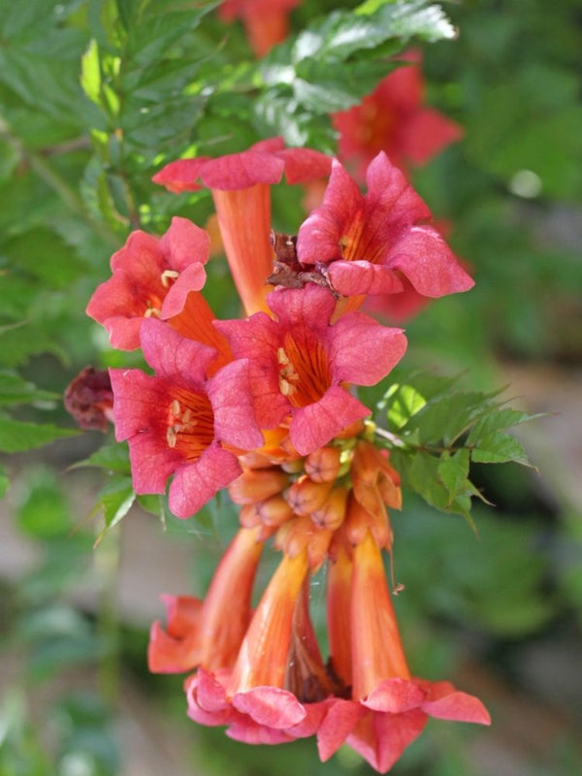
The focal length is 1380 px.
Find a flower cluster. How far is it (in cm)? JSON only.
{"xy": [281, 444], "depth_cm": 39.9}
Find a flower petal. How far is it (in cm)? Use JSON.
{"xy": [329, 219], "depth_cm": 38.2}
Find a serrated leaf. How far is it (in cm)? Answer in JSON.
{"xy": [449, 416], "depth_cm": 40.2}
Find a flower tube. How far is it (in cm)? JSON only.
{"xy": [245, 202], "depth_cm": 42.2}
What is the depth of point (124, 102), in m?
0.44
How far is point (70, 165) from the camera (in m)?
0.56
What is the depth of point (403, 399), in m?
0.42
